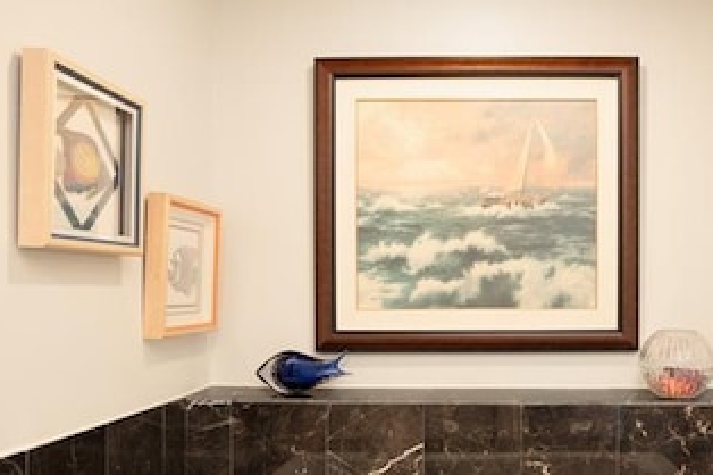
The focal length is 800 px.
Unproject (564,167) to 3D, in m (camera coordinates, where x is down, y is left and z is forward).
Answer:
(-0.22, -0.65, 2.46)

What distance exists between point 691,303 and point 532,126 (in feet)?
2.48

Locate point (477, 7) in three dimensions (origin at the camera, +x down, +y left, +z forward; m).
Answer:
(-0.73, -0.39, 2.56)

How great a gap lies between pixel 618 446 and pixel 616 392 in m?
0.24

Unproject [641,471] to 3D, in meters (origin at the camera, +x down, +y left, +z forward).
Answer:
(0.67, -0.81, 2.15)

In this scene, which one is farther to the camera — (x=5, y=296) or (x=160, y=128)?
(x=160, y=128)

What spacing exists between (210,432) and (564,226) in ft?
4.05

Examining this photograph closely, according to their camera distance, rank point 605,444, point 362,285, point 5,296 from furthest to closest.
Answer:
point 362,285
point 605,444
point 5,296

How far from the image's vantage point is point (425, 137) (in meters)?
2.55

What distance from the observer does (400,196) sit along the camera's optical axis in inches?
100

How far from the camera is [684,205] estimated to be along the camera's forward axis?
242 centimetres

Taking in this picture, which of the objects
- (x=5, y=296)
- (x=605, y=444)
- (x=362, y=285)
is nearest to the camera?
(x=5, y=296)

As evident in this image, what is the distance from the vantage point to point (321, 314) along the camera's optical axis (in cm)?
256

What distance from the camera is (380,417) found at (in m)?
2.29

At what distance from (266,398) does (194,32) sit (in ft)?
3.68

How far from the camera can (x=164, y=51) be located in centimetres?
237

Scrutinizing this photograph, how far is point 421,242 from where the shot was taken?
8.30ft

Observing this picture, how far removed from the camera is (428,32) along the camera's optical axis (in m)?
2.59

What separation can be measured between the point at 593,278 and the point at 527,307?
0.23m

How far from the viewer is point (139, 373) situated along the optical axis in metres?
2.16

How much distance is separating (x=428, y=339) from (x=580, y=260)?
1.78 ft

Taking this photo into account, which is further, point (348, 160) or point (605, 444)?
point (348, 160)
